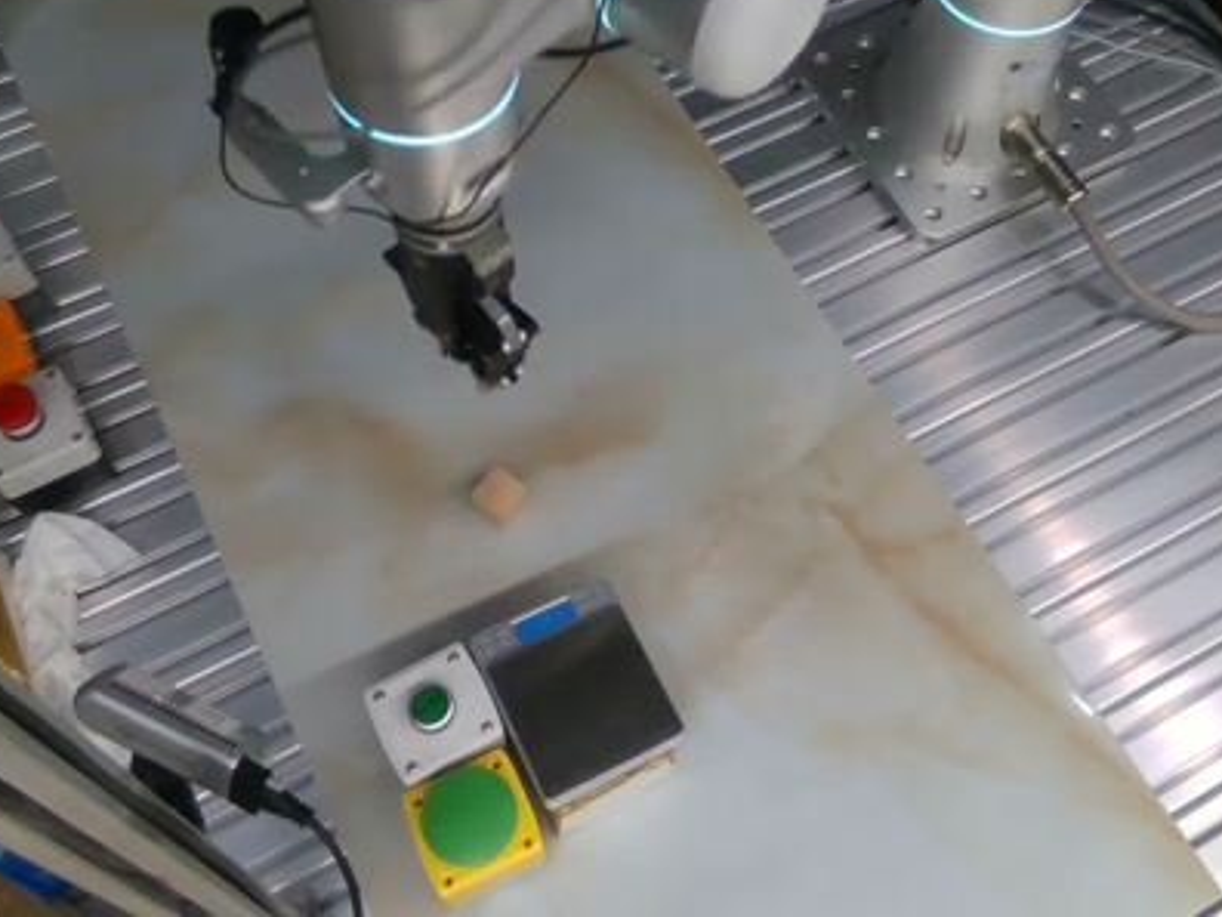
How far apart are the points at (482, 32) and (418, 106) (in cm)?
5.1
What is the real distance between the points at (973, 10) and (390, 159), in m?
0.531
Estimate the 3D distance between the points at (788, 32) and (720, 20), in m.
0.043
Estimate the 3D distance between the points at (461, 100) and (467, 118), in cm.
1.6
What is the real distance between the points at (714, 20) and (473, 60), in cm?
11.8
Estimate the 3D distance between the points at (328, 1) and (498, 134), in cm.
13.3
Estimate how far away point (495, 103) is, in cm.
73.1
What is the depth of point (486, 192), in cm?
78.4
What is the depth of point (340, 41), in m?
0.669
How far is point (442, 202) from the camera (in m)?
0.774
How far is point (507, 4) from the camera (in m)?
0.673
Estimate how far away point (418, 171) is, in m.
0.747
